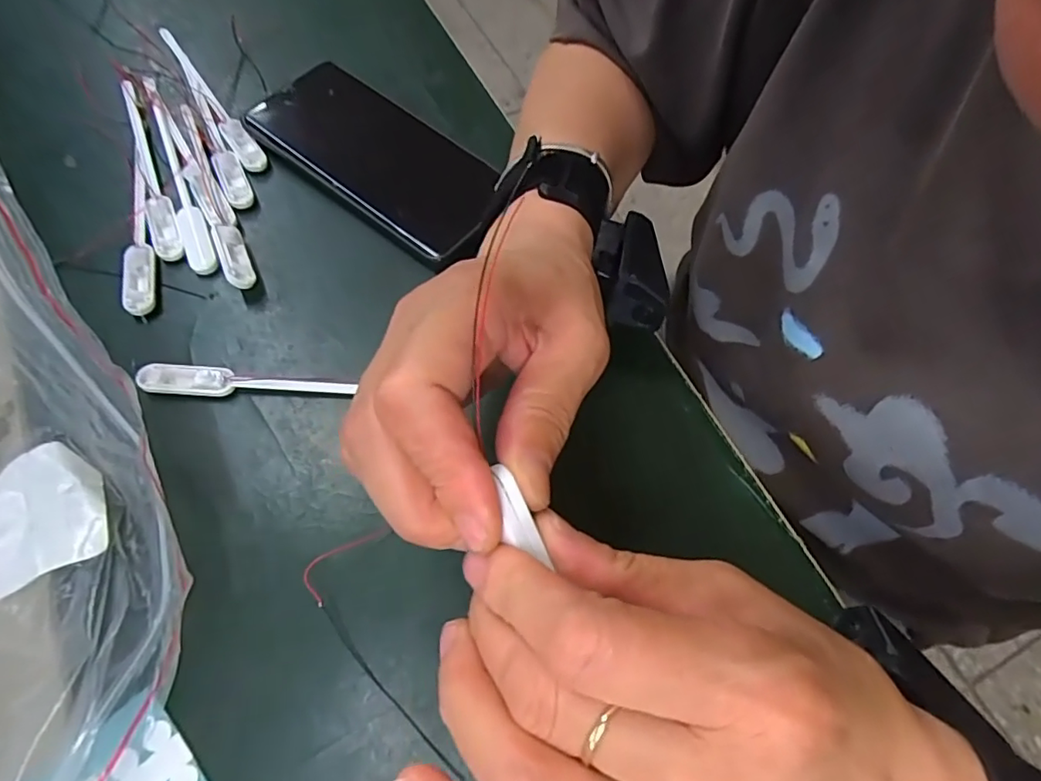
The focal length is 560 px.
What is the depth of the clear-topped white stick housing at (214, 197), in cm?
31.8
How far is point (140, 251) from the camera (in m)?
0.32
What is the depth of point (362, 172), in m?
0.33
